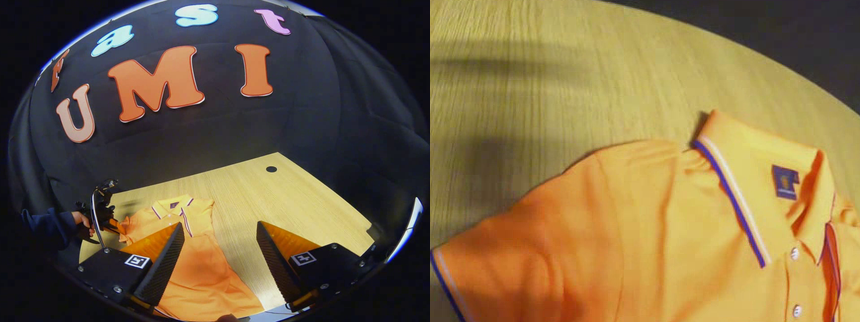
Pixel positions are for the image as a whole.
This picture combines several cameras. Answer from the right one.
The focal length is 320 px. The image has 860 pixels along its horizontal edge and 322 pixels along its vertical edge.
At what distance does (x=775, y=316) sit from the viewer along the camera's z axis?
208mm

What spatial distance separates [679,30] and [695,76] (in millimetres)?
87

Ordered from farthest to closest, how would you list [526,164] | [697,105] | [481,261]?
[697,105] → [526,164] → [481,261]

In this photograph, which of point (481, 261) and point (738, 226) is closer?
point (481, 261)

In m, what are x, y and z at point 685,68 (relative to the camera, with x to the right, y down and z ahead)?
(0.046, -0.100, 0.294)

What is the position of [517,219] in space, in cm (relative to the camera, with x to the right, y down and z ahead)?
(-6.5, 3.4, 15.0)

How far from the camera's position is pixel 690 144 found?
9.54 inches

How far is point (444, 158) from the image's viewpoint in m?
0.155

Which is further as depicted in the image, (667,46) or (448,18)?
(667,46)

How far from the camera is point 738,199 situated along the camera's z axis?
224 mm

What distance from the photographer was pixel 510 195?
16.1cm

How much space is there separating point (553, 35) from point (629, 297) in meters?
0.232

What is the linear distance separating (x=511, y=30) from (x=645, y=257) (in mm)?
225

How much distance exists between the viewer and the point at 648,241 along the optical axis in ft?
0.593

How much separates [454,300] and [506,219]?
55mm

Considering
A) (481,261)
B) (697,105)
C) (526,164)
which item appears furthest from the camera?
(697,105)

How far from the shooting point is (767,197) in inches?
9.60

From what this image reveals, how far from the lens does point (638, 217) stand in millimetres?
186

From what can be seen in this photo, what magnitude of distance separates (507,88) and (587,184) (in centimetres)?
9.5

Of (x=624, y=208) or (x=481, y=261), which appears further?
(x=624, y=208)

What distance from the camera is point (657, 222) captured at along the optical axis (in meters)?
0.190

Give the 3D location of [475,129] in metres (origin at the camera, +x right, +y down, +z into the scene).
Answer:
(-0.100, -0.026, 0.173)

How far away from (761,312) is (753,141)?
0.497 ft
